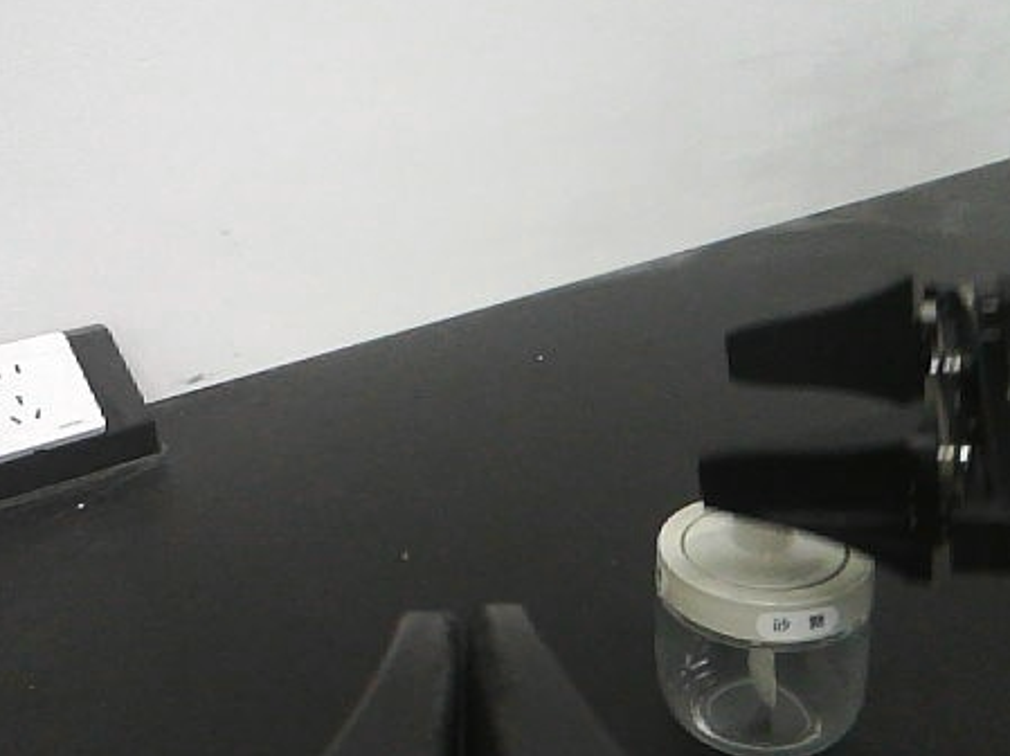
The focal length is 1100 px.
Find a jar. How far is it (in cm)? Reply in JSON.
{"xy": [763, 606], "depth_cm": 38.5}
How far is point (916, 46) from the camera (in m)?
1.130
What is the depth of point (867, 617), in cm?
40.1
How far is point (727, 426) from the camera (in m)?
0.698
